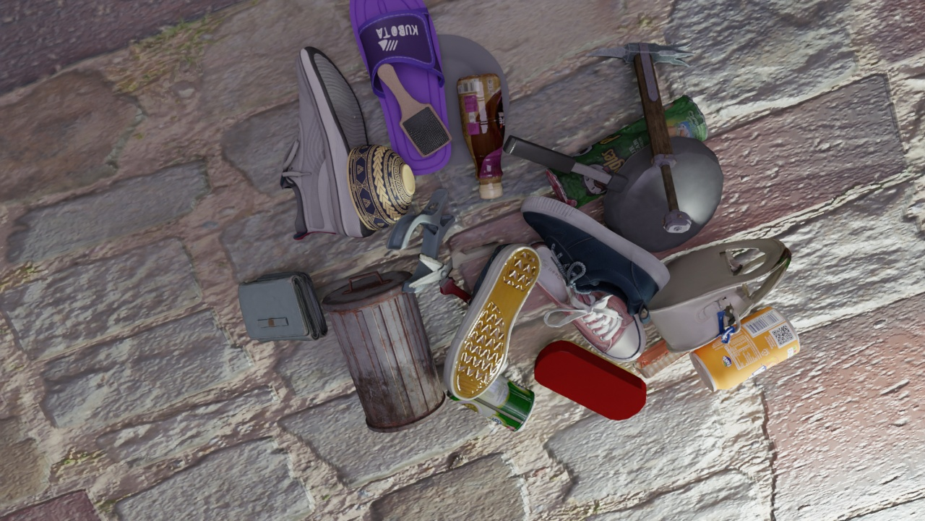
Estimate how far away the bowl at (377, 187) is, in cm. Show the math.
Opposite edges: (378, 144), (378, 230)
Actual size across the line of sight ≈ 11.2 cm
Apparent size = 230 - 144 = 86 px
Focal length ≈ 660 px
Distance from the camera = focal length * actual size / apparent size = 660 * 11.2 / 86 = 86.0 cm
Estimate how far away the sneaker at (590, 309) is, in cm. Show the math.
Opposite edges: (535, 244), (637, 357)
Actual size across the line of sight ≈ 22.1 cm
Apparent size = sqrt((637 - 535)^2 + (357 - 244)^2) = 152 px
Distance from the camera = focal length * actual size / apparent size = 660 * 22.1 / 152 = 96.0 cm
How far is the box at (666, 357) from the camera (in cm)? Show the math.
Opposite edges: (636, 370), (739, 320)
Actual size across the line of sight ≈ 17.1 cm
Apparent size = sqrt((739 - 636)^2 + (370 - 320)^2) = 114 px
Distance from the camera = focal length * actual size / apparent size = 660 * 17.1 / 114 = 99.0 cm
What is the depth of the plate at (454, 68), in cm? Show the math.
Opposite edges: (452, 34), (428, 173)
Actual size across the line of sight ≈ 19.9 cm
Apparent size = sqrt((452 - 428)^2 + (173 - 34)^2) = 141 px
Distance from the camera = focal length * actual size / apparent size = 660 * 19.9 / 141 = 93.1 cm
